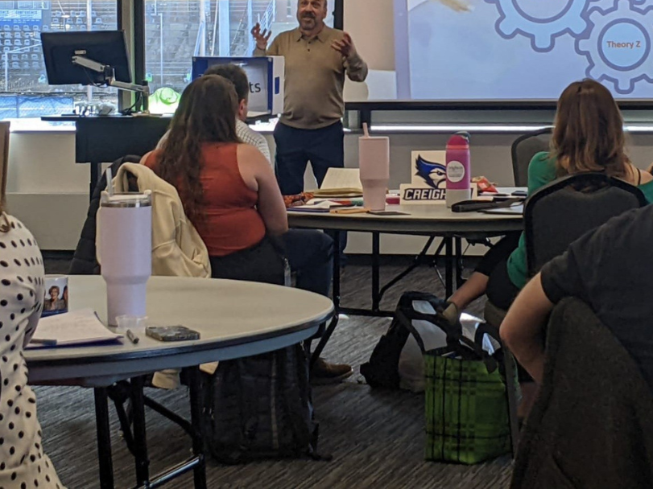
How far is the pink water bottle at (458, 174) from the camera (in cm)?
327.0
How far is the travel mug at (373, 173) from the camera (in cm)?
318.6
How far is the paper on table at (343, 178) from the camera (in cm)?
382.8
